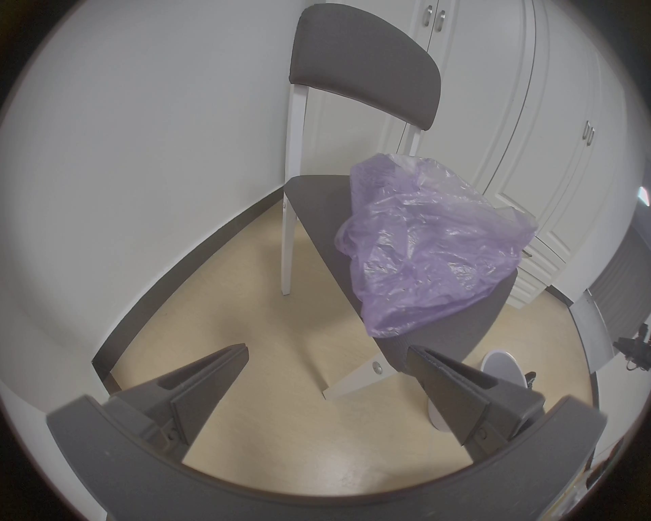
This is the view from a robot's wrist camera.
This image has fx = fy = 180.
Estimate the real-world distance between pixel (265, 374) and pixel (349, 328).

roughly 303 mm

Measure how far pixel (332, 236) and pixel (476, 182) are from each other.

roughly 736 mm

Could you estimate how far pixel (417, 136) is from the camera?

roughly 387 mm

